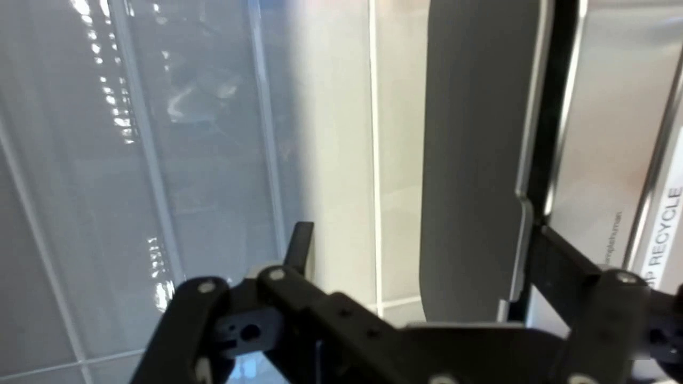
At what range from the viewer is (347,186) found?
406mm

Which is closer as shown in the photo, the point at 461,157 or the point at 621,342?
the point at 621,342

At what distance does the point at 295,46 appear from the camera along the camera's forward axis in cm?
35.3

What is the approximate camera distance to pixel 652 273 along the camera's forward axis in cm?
16.8

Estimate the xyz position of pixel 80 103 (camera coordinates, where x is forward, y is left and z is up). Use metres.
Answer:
(0.324, 0.218, 0.075)

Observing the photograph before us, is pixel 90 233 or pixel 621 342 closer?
pixel 621 342

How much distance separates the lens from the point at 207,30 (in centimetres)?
33.1

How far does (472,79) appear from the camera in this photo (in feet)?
0.63

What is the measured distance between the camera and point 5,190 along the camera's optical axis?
0.33 meters

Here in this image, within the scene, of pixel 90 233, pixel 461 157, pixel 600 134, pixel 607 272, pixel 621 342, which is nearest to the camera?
pixel 621 342

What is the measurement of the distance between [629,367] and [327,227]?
0.35 meters

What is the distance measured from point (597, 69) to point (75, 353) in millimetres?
477

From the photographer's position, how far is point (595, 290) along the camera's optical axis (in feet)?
0.34

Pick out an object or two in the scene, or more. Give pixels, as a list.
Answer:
- lid (478, 149)

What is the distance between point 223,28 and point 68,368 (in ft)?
1.19

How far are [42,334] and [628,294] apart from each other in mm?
463

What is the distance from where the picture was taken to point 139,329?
15.61 inches

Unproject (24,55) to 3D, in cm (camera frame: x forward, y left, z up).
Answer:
(30.6, 24.9, 10.8)
